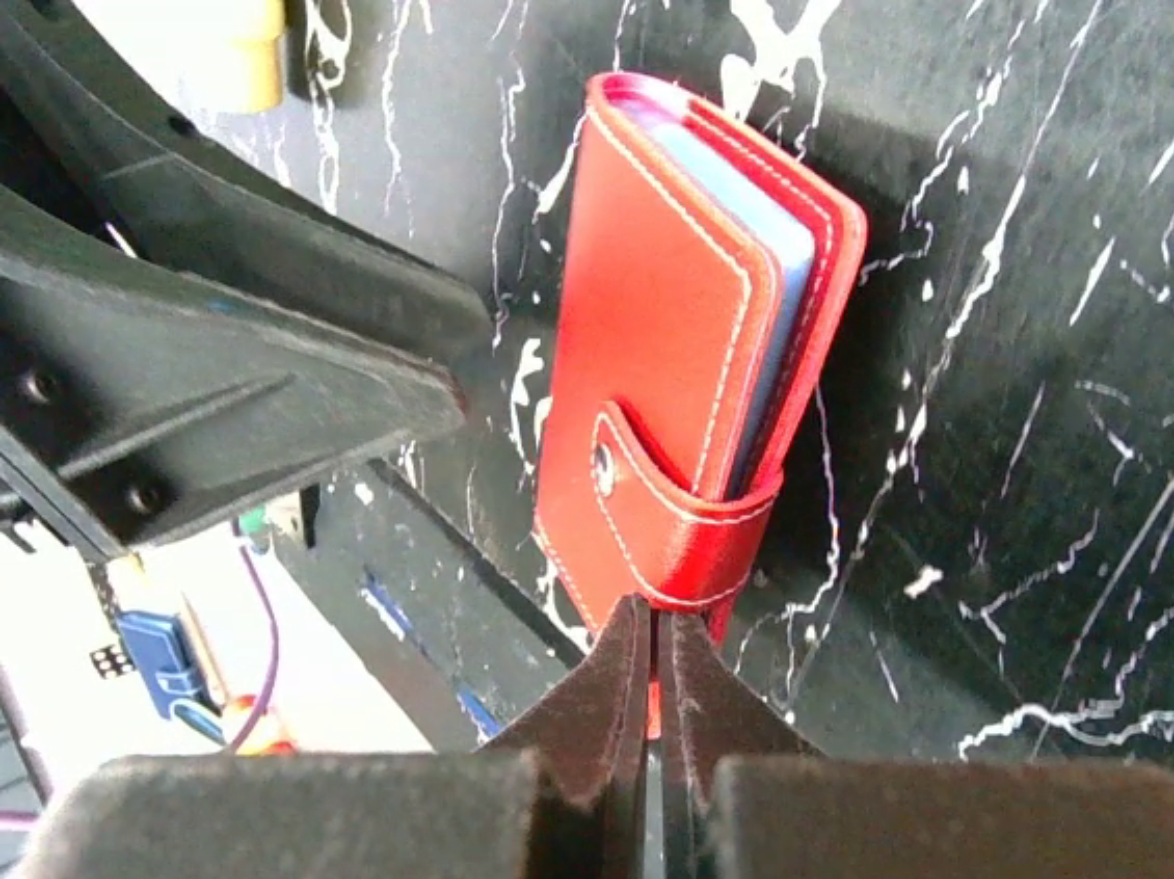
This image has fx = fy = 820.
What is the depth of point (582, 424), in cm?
16.1
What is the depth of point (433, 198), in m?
0.220
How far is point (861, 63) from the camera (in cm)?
12.5
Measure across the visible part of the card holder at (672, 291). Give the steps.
True size ~ 7.9 cm
Edges: (658, 605), (733, 122)
Apparent size = sqrt((733 - 658)**2 + (605 - 122)**2) = 489 px
